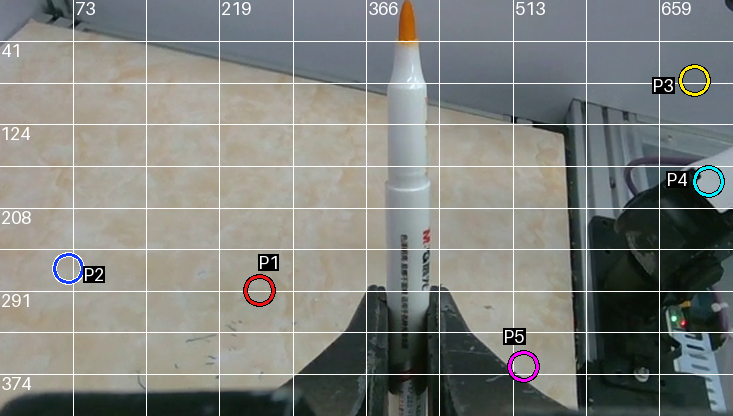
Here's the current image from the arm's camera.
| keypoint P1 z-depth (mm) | 488 |
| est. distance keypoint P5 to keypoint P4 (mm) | 218 |
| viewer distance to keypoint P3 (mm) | 650 |
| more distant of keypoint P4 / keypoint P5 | keypoint P5 |
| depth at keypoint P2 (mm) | 488 |
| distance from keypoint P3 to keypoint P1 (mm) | 596 |
